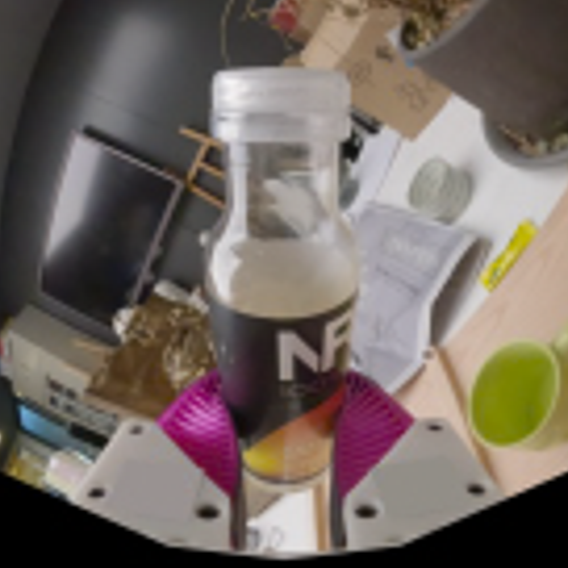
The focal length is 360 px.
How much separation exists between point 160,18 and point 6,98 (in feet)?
4.089

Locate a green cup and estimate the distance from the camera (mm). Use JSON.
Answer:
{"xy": [532, 390], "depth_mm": 245}

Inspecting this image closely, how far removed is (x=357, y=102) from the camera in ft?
2.001

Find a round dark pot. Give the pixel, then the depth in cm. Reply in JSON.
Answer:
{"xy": [507, 35], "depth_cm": 20.6}

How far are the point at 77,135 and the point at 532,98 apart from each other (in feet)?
8.606

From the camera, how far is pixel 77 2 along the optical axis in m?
1.636

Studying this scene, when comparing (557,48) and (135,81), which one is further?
(135,81)

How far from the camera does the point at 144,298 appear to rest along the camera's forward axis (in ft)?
9.403

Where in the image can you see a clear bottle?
(286,244)

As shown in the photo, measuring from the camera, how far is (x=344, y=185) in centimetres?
82.8

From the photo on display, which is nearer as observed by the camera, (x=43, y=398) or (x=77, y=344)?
(x=77, y=344)

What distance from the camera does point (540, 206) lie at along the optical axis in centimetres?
32.6

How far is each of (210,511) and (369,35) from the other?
2.155 ft

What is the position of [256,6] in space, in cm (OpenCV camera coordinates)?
(-17.7, -171.1, 178.7)

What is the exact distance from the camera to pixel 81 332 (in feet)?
10.075

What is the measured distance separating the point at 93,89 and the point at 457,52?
2.554 metres

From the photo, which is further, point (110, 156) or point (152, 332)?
point (110, 156)

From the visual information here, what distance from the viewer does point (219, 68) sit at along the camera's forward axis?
200.8 centimetres

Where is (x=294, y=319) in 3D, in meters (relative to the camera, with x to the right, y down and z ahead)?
(0.003, 0.009, 0.096)

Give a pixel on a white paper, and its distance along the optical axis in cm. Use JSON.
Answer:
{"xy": [407, 277], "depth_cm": 51.0}

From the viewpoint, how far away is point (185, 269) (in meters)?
2.766
